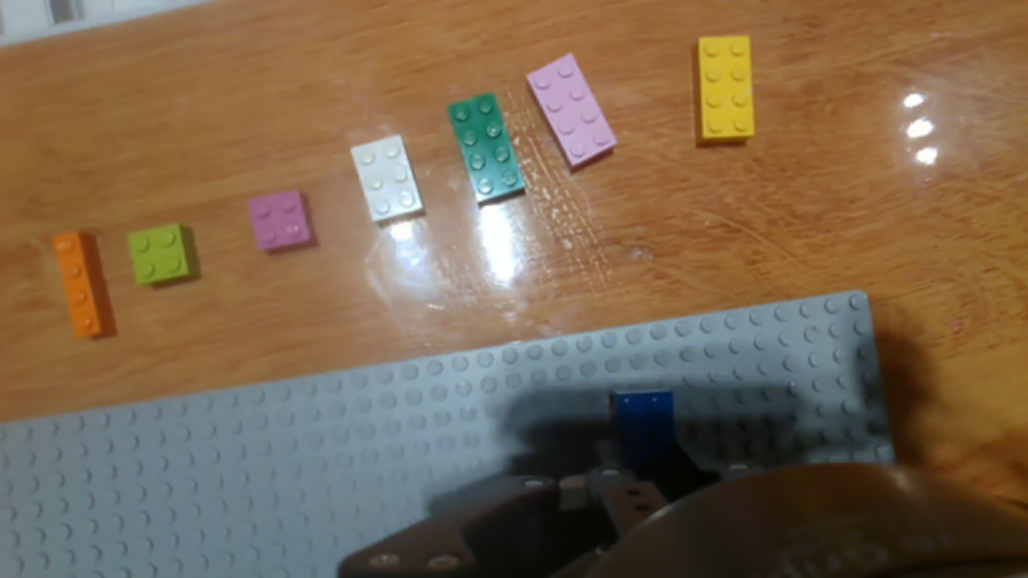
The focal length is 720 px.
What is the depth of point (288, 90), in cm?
23.5
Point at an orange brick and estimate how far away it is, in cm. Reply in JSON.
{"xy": [73, 243], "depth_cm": 22.2}
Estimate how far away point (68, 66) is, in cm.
23.3
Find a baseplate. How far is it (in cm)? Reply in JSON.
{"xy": [244, 480], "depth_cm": 22.5}
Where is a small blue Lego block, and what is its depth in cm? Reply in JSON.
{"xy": [640, 408], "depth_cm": 19.6}
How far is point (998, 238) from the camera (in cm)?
23.9
